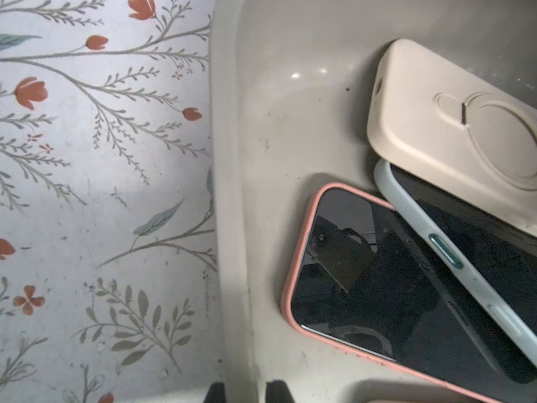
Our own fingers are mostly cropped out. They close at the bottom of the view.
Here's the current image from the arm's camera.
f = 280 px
1. Distance and direction, both horizontal and vertical, from the gripper's aim to the pink-cased phone?
0.023 metres right and 0.013 metres up to line up with the pink-cased phone.
2. Determine if the end effector, advanced 0.034 metres along its pointing direction, would still be short of the pink-cased phone.
Yes.
